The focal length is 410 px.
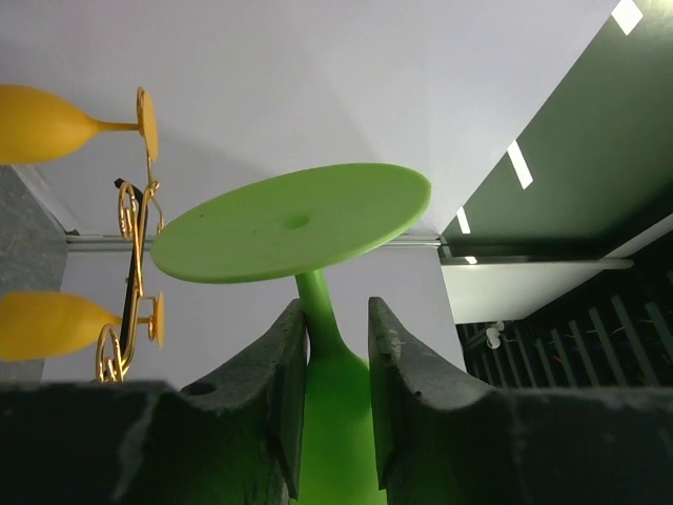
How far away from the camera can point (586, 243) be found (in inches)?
66.29

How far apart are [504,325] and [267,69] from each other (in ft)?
7.620

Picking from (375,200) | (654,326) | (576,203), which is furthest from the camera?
(654,326)

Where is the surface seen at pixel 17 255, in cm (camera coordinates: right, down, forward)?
(-56.8, 0.6, 70.8)

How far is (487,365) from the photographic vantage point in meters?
2.717

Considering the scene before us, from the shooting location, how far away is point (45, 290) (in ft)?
2.657

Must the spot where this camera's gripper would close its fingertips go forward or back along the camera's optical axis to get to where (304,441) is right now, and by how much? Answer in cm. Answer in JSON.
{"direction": "back", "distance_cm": 2.5}

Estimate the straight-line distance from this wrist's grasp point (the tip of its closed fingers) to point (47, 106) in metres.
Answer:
0.422

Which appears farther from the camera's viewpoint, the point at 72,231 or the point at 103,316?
the point at 72,231

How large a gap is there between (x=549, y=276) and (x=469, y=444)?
1950 millimetres

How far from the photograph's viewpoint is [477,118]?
0.759 metres

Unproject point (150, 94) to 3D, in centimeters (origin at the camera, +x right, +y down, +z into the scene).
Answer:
(-29.4, -24.1, 62.3)

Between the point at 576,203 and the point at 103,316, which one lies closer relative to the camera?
the point at 103,316

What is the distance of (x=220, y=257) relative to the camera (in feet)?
0.351

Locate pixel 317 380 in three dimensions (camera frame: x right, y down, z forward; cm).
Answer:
(-0.8, 4.0, 12.8)

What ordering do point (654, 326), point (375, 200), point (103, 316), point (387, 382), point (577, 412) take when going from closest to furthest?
point (577, 412) < point (387, 382) < point (375, 200) < point (103, 316) < point (654, 326)

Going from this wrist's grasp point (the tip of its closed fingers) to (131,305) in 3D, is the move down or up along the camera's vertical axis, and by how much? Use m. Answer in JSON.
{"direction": "down", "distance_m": 0.035}

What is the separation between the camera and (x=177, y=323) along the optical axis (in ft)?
3.070

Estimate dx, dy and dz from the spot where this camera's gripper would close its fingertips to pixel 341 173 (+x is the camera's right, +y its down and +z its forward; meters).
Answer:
(0.002, -0.048, 0.003)

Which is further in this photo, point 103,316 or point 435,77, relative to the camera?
point 435,77

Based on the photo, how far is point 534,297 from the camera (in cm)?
203.7

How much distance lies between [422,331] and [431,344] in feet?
0.128

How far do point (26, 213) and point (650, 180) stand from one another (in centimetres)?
165.1

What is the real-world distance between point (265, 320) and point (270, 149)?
41.8cm

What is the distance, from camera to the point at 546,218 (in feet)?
4.728

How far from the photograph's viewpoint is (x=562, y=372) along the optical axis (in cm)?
213.0

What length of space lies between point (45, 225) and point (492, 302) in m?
1.834
